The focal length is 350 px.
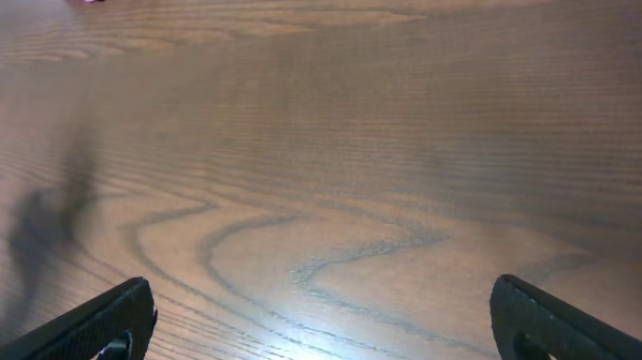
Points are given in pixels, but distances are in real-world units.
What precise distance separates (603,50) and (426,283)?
194 mm

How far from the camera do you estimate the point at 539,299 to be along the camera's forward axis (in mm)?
77

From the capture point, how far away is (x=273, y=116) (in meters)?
0.317

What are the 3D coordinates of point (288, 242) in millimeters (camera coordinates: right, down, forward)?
(-26, 50, 276)

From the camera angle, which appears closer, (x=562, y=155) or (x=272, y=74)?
(x=562, y=155)

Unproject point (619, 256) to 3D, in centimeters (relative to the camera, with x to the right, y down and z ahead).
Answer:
(16.9, 4.3, 19.7)

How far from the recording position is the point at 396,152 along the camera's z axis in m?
0.264

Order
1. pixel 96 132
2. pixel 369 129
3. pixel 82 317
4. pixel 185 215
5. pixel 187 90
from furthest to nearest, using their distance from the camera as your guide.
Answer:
pixel 96 132 > pixel 187 90 > pixel 185 215 > pixel 369 129 > pixel 82 317

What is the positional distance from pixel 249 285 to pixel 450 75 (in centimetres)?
22.7

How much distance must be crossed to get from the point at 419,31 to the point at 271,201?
0.187m

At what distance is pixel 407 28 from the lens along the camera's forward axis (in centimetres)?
29.0

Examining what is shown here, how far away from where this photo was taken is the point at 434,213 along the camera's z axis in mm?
241

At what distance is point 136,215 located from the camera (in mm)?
346

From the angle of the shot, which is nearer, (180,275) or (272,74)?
(180,275)

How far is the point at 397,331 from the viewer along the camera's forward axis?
0.229m

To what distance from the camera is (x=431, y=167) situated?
0.824 ft

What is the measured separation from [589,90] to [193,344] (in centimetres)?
34.4

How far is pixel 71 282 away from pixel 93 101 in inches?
8.66

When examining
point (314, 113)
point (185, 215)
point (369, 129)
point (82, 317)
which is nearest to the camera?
point (82, 317)

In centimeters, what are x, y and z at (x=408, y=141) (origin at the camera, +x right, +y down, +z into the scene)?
(6.6, -2.9, 26.3)

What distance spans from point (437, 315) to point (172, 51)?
383 mm

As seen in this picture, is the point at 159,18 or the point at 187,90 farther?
the point at 159,18

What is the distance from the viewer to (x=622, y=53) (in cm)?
22.5
